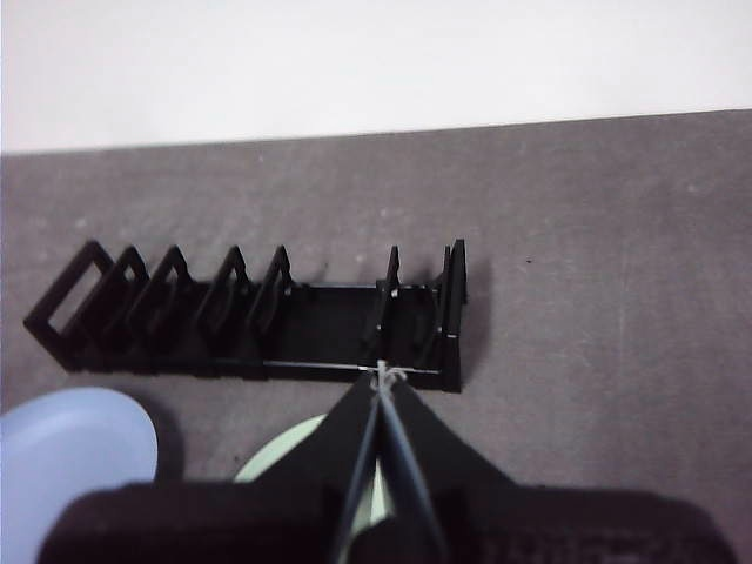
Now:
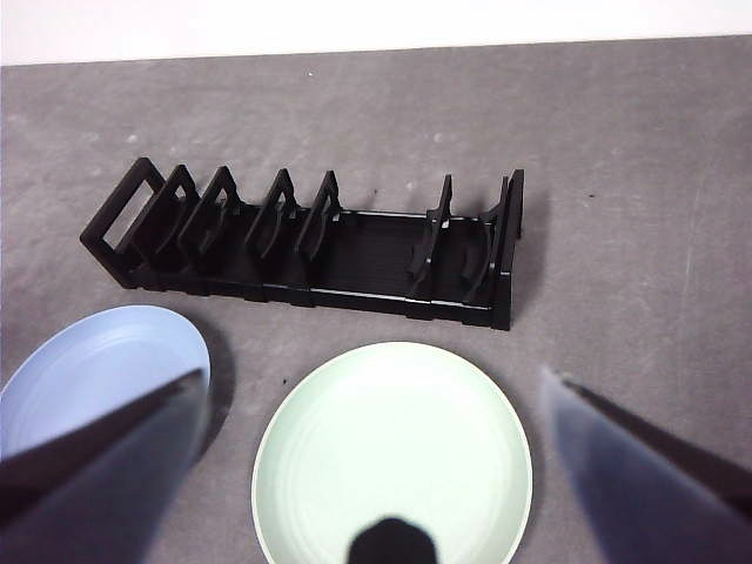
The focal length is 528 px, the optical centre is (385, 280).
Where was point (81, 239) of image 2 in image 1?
[25, 323]
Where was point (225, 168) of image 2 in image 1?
[175, 248]
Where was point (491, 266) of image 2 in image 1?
[439, 330]
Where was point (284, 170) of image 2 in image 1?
[236, 248]
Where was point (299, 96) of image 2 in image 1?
[250, 179]
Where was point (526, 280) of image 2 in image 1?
[474, 343]
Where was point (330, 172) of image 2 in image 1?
[281, 247]
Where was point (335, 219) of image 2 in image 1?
[287, 292]
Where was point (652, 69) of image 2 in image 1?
[574, 148]
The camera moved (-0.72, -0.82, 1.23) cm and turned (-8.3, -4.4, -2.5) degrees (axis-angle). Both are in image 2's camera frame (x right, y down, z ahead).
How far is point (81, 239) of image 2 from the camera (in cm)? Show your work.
Same point in image 1: (25, 323)
Lens distortion: small
Without the rotation = (25, 323) rotated by (8.3, 4.4, 2.5) degrees = (81, 232)
Shift in y = 232 - 239 = -7 px, too small to triangulate
Depth ≈ 50.9 cm
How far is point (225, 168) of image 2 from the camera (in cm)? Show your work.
Same point in image 1: (175, 248)
Lens distortion: small
Without the rotation = (175, 248) rotated by (8.3, 4.4, 2.5) degrees = (220, 164)
Shift in x = 220 - 225 = -5 px, too small to triangulate
Depth ≈ 54.5 cm
